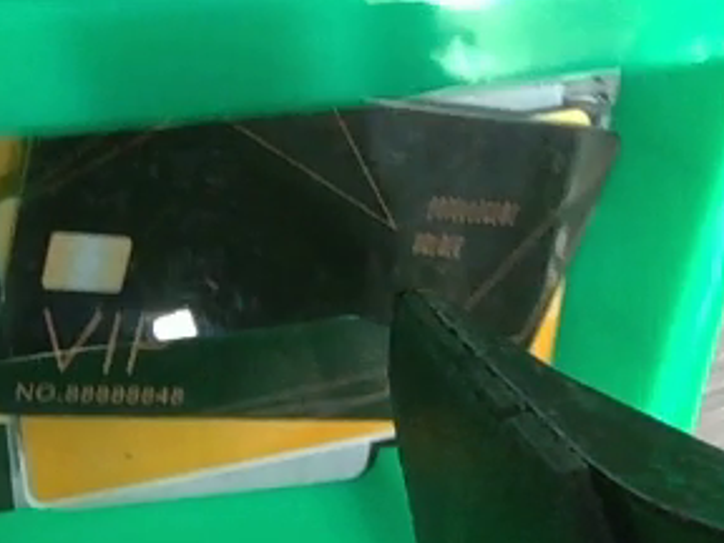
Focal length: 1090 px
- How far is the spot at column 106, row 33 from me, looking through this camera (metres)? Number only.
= 0.076
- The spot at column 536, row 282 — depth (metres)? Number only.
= 0.173
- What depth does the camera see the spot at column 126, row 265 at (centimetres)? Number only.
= 14.3
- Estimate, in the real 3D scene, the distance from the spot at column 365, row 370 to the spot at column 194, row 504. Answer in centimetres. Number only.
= 3.9
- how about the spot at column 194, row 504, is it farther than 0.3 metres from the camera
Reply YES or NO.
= NO.
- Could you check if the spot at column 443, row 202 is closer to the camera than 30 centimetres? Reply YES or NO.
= YES.
